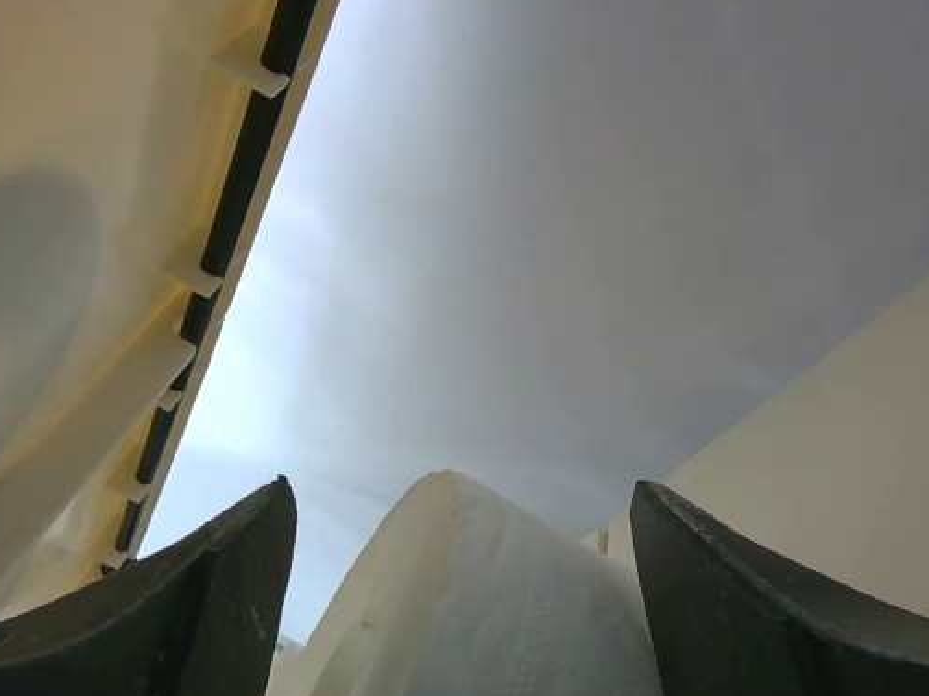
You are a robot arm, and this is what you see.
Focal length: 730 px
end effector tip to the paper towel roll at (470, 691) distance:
1.6 inches
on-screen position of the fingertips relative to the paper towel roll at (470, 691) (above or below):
above
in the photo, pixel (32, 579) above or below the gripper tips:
below
